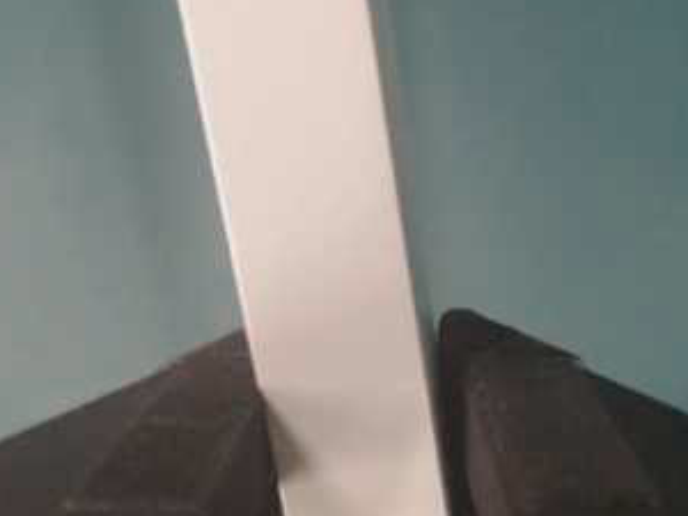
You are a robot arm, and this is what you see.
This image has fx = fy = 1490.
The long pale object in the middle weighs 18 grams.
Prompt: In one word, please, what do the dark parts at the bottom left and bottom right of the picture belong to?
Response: Gripper

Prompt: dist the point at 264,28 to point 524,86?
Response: 36.4 centimeters

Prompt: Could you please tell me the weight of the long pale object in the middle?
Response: It weighs 18 grams.

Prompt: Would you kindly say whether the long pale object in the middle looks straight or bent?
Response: It looks straight.

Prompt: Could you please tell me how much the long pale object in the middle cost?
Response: Sorry, I can't tell its price.

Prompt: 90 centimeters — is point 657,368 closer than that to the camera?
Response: yes

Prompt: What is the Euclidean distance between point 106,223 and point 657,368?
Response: 19.2 centimeters

